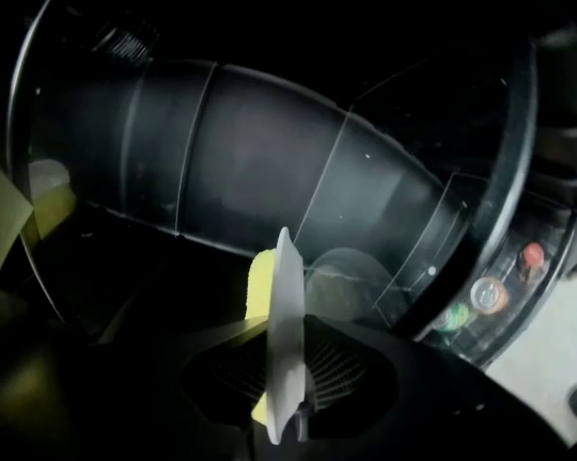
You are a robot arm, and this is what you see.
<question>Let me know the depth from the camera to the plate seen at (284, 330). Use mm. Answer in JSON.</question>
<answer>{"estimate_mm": 88}</answer>
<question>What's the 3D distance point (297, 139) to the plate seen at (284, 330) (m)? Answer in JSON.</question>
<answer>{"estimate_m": 0.243}</answer>
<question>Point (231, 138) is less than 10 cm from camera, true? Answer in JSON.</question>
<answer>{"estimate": false}</answer>
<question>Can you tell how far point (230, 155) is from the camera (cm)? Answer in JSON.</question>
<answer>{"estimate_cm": 22.8}</answer>
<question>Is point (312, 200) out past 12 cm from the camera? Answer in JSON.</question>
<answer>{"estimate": true}</answer>
